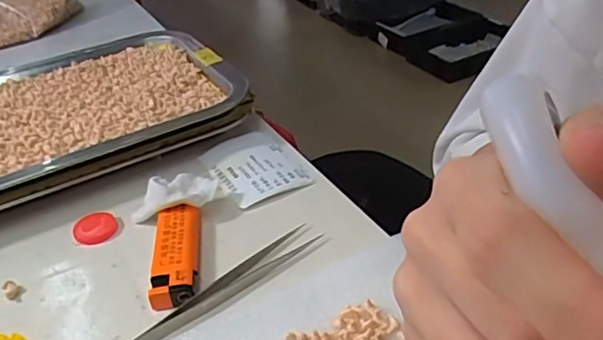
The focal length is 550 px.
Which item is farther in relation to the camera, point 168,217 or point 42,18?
point 42,18

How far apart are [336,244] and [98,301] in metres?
0.131

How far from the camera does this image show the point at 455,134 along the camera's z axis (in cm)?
36.1

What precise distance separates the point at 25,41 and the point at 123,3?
155 millimetres

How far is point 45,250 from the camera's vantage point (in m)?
0.326

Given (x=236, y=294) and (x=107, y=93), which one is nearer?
(x=236, y=294)

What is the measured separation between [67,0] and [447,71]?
68.93 inches

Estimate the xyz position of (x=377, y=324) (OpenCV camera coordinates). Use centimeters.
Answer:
(3.5, 7.0, 25.2)

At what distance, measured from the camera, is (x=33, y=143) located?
37.7cm

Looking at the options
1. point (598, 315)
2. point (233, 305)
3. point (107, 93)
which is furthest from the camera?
point (107, 93)

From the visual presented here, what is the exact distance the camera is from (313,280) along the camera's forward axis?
28.9 cm

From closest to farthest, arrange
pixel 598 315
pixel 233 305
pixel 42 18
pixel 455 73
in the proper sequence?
pixel 598 315, pixel 233 305, pixel 42 18, pixel 455 73

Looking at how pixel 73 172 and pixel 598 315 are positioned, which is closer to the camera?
pixel 598 315

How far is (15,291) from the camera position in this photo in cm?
29.7

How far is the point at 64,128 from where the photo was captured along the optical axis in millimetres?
388

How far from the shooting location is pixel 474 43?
2.222 meters

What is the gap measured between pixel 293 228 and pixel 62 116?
0.204 meters

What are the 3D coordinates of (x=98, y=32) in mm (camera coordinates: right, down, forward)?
(-237, -161, 645)

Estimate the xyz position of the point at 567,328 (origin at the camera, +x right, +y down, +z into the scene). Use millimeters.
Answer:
(53, 31, 109)

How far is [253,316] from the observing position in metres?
0.270

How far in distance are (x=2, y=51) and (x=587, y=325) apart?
62.8 centimetres

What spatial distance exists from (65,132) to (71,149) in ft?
0.097

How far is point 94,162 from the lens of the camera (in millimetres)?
353
